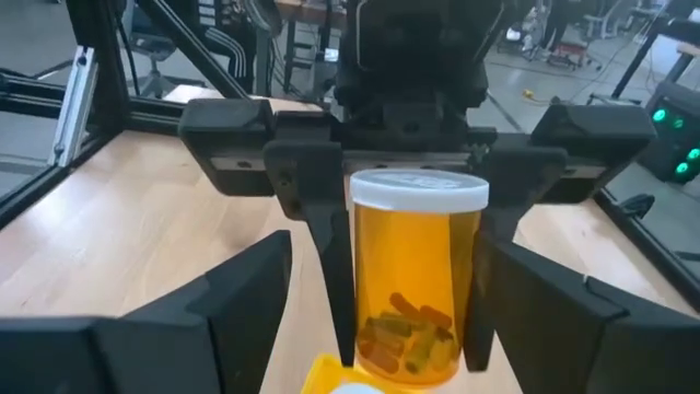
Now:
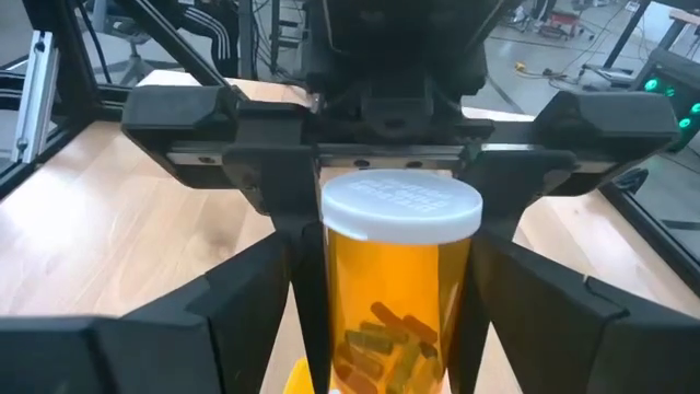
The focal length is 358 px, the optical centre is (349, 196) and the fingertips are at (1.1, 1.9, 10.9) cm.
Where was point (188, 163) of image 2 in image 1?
[227, 168]
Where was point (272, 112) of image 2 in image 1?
[306, 119]
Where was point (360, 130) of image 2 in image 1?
[380, 138]
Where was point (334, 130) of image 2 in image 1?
[357, 138]
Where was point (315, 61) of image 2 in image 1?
[343, 77]
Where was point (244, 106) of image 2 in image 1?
[282, 114]
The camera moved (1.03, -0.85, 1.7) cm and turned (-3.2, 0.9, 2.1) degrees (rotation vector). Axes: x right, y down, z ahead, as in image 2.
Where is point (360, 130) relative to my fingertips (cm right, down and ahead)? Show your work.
Match in image 1: (380, 138)
Lens distortion: small
Corrected for the turn = (380, 138) rotated by (3.2, -0.9, -2.1) degrees = (372, 116)
Shift in y = 116 − 130 = -14 px
Pixels from centre = 116 − 196 = -80 px
Depth = (focal length × move down − pixels from centre × move ahead) ÷ shift = (358 × (-0.85) − (-80) × 1.7) ÷ (-14) = (-304.3 − (-136)) ÷ (-14) = -168.3 ÷ (-14) = 12.0 cm
Right of the camera = (x − centre x) × depth ÷ focal length = (360 − 349) × 12.0 ÷ 358 = 0.4 cm
Down from the camera = (y − centre y) × depth ÷ focal length = (130 − 196) × 12.0 ÷ 358 = -2.2 cm
From the fingertips = (right, down, depth) − fingertips = (0.4, -2.2, 12.0) − (1.1, 1.9, 10.9) = (-0.7, -4.1, 1.1) cm
If I closed now, would that point be between the fingertips? no
